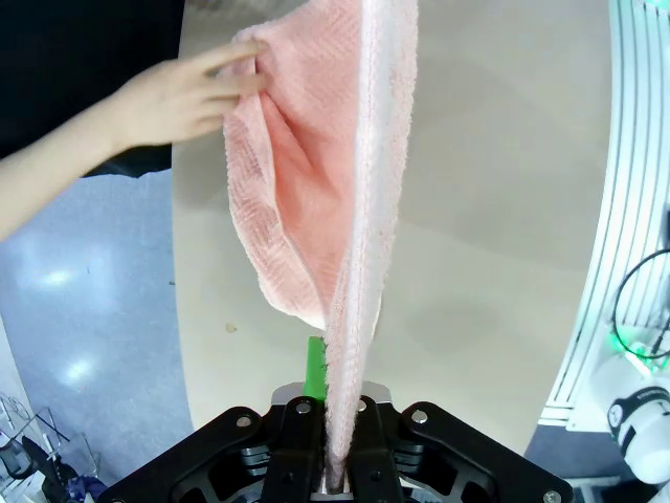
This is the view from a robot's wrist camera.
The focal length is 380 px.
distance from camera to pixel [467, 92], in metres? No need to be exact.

About 0.41 metres.

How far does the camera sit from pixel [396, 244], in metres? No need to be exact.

It's about 0.48 metres away.

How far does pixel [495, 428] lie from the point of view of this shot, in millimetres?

About 512 millimetres from the camera.

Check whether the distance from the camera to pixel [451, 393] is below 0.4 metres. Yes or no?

No

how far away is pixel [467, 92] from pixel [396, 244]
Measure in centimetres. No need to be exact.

It comes to 21 centimetres.

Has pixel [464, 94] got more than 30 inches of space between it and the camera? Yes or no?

No

